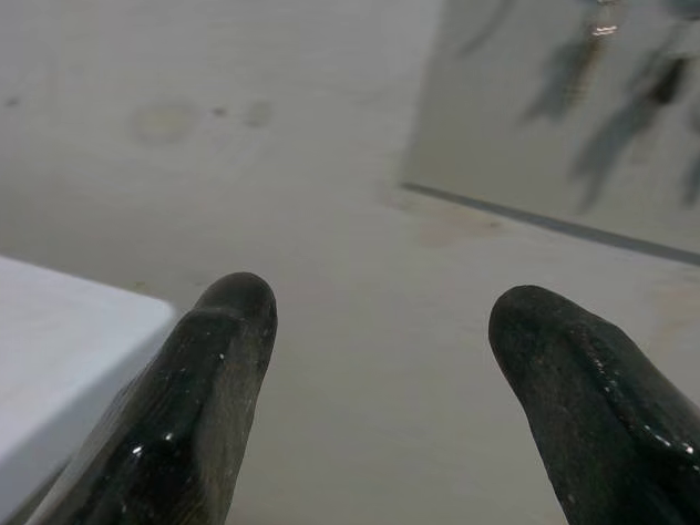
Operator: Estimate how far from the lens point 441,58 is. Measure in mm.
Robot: 372 mm
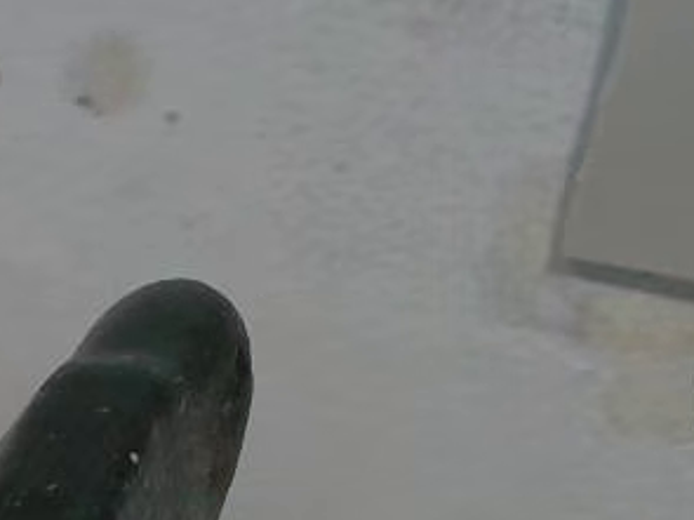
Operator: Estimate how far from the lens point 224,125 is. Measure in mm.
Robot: 296 mm
